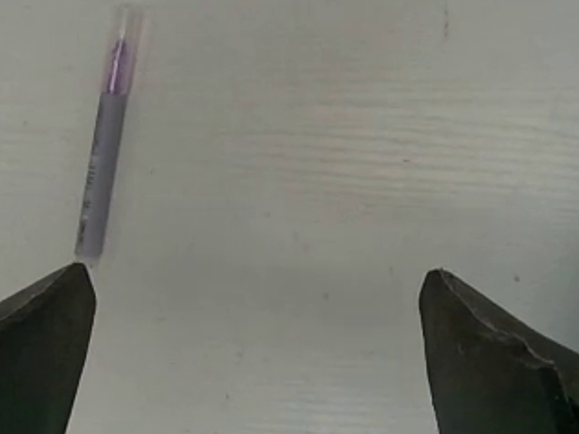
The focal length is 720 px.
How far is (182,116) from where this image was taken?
32.9cm

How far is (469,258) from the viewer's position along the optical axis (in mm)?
312

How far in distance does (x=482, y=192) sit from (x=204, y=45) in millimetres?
140

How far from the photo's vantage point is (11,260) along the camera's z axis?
345mm

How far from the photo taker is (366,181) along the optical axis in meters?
0.318

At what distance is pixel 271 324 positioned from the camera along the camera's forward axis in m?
0.326

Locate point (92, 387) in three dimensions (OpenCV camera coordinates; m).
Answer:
(-0.093, 0.080, 0.340)

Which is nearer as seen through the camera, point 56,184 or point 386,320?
point 386,320

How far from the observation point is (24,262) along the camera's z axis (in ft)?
1.127

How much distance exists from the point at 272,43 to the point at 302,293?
0.370ft

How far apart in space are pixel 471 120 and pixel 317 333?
115mm

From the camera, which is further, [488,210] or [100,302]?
[100,302]

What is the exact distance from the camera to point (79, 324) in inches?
5.92

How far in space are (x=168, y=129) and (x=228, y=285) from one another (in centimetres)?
7.7

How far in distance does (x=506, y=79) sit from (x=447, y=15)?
3.8cm

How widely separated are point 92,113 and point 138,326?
102 mm

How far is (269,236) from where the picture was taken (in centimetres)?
32.5

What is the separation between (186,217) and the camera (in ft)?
1.085

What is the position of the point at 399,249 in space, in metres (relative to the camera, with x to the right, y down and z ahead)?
(0.048, 0.014, 0.316)

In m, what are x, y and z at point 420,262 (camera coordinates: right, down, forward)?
(0.057, 0.020, 0.315)
